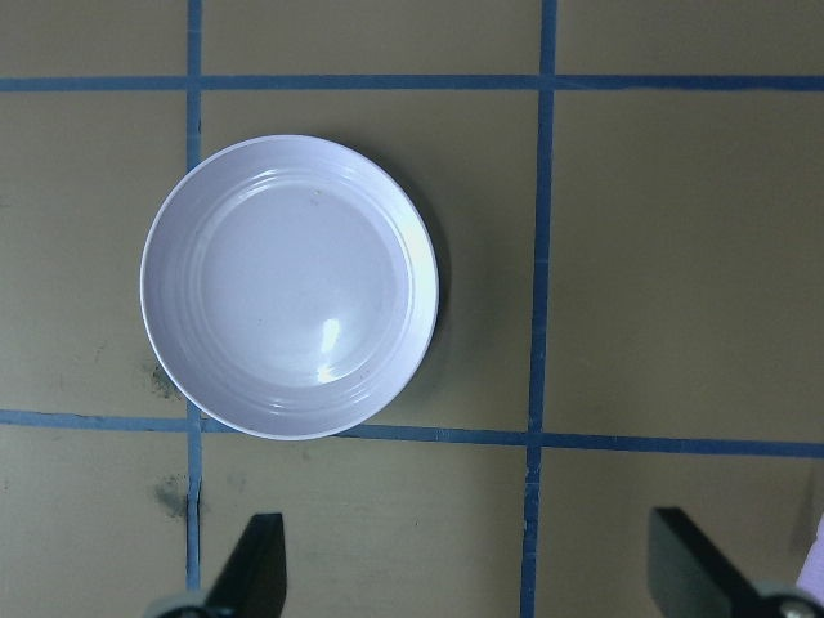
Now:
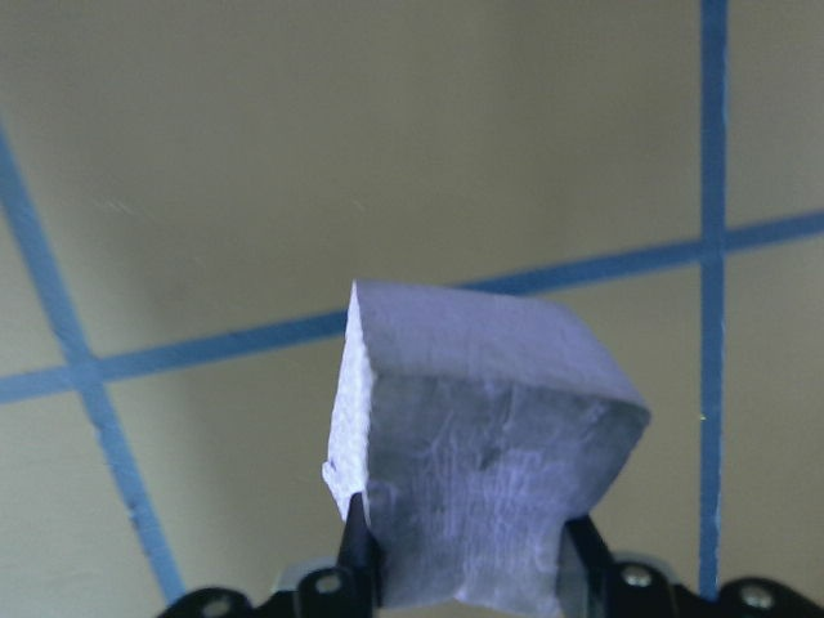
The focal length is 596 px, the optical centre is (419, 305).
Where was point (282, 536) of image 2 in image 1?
[604, 570]
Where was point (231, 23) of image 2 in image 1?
[664, 289]
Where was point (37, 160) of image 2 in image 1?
[553, 330]
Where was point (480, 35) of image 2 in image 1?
[785, 315]
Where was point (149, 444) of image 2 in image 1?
[550, 489]
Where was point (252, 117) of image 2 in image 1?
[661, 332]
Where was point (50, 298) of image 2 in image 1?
[532, 396]
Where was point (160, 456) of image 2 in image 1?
[553, 498]
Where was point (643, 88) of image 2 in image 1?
out of view
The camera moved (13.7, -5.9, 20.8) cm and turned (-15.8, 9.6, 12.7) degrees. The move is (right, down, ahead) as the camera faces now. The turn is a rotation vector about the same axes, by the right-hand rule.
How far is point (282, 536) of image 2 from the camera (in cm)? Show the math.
Match in image 1: (604, 570)
Lens distortion: small
Corrected for the turn = (604, 570) rotated by (15.8, -9.6, -12.7) degrees = (521, 354)
Shift in x = 521 - 282 = 239 px
Pixels from centre = 521 - 419 = 102 px
Depth = (focal length * move right - pixels from centre * move ahead) / shift = (596 * 13.7 - 102 * 20.8) / 239 = (8165.2 - 2121.6) / 239 = 6043.6 / 239 = 25.3 cm
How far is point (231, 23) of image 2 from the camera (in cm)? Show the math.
Match in image 1: (664, 289)
Lens distortion: small
Corrected for the turn = (664, 289) rotated by (15.8, -9.6, -12.7) degrees = (537, 81)
Shift in x = 537 - 231 = 306 px
Pixels from centre = 537 - 419 = 118 px
Depth = (focal length * move right - pixels from centre * move ahead) / shift = (596 * 13.7 - 118 * 20.8) / 306 = (8165.2 - 2454.4) / 306 = 5710.8 / 306 = 18.7 cm
